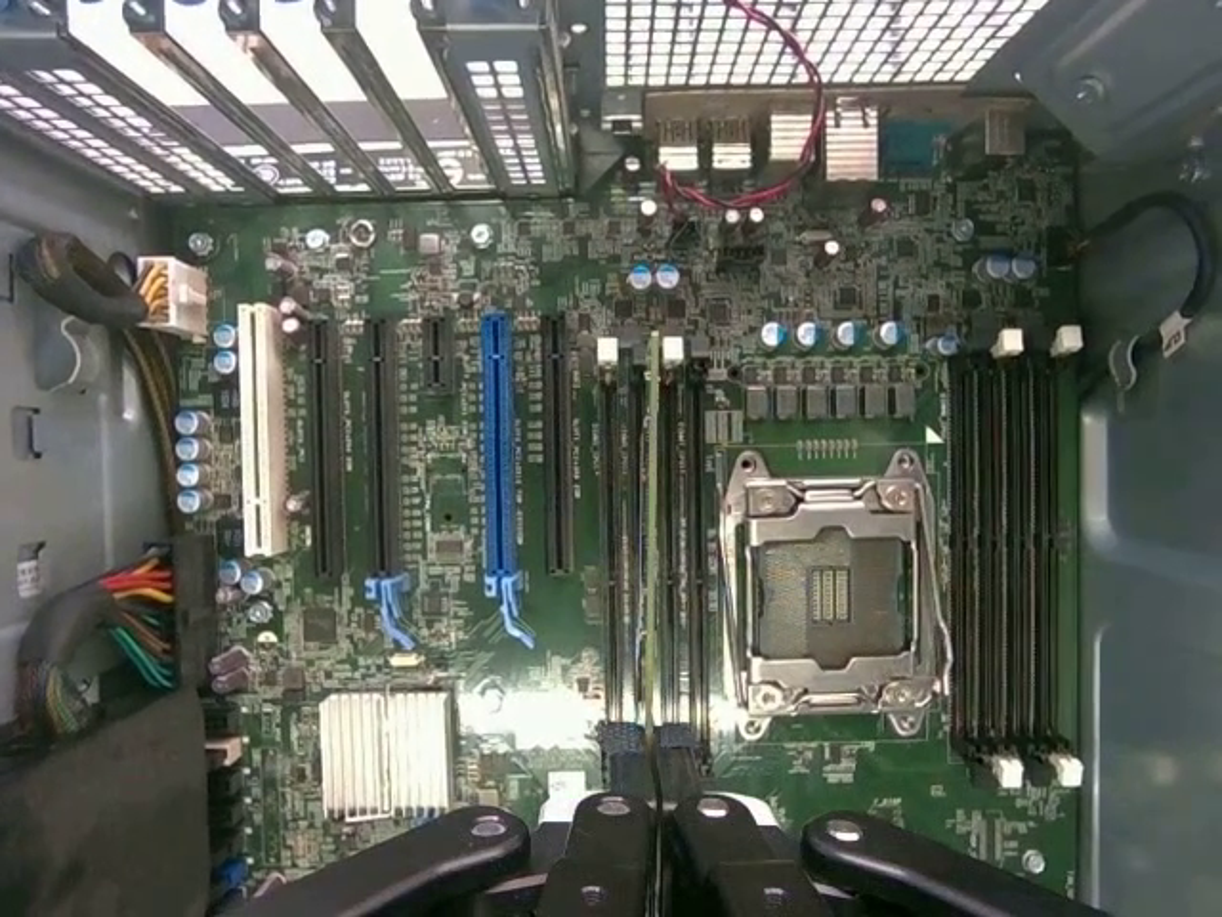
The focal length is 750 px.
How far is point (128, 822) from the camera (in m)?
0.21
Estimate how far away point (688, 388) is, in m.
0.27
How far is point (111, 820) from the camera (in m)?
0.20
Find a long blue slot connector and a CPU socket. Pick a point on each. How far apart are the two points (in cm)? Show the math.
Long blue slot connector: at (503, 577), depth ≈ 25.9 cm
CPU socket: at (833, 610), depth ≈ 26.7 cm
Gap in the image plane ≈ 11.7 cm
Depth gap = 26.7 - 25.9 = 0.8 cm
Distance = √(gap in the image plane² + depth gap²) = √(11.7² + 0.8²) = 11.7 cm
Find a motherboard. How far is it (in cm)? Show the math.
Position in the image: (548, 472)
Edges: (188, 522), (1076, 513)
Apparent size = √((1076 - 188)² + (522 - 513)²) = 888 px
True size ≈ 31.9 cm
Depth = focal length · true size / apparent size = 750 · 31.9 / 888 = 26.9 cm
